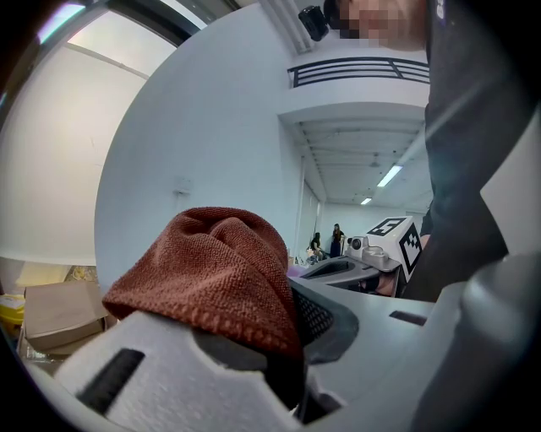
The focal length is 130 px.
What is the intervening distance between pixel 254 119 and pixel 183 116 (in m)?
0.656

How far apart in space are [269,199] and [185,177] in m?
0.851

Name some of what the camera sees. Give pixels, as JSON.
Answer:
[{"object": "cloth", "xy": [211, 261]}]

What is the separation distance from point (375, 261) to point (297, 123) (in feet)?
6.533

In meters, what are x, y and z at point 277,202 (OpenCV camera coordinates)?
(0.079, -0.149, 1.461)

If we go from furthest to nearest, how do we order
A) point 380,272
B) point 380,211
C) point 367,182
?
point 380,211
point 367,182
point 380,272

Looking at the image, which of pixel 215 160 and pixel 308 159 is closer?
pixel 215 160

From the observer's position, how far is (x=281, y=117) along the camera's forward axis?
1290mm

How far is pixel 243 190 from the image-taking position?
941 millimetres

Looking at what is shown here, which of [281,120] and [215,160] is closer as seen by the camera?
[215,160]

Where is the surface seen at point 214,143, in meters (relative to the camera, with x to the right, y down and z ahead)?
(-0.338, -0.432, 0.667)

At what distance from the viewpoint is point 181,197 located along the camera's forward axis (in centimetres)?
54.8

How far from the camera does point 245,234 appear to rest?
0.278 ft

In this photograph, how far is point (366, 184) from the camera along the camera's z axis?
2.992m

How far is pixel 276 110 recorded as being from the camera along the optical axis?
4.104ft

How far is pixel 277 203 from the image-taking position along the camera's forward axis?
1.465 metres

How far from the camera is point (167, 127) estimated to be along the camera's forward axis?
0.420m

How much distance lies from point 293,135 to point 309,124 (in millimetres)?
290
